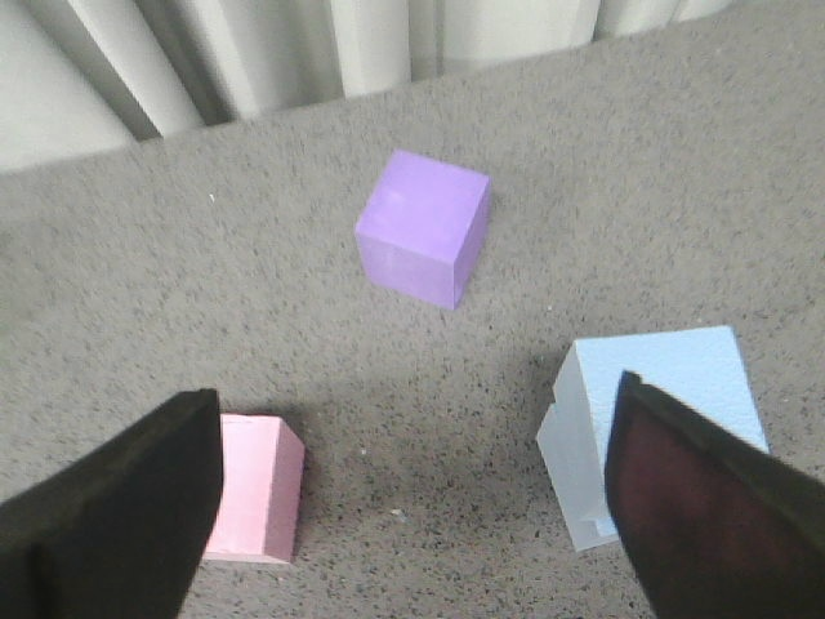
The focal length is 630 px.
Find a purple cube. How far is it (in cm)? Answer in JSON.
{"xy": [422, 225], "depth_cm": 34.2}
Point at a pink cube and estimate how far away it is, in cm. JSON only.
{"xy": [253, 529], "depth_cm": 27.4}
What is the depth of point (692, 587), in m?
0.085
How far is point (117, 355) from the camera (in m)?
0.382
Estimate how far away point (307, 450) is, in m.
0.349
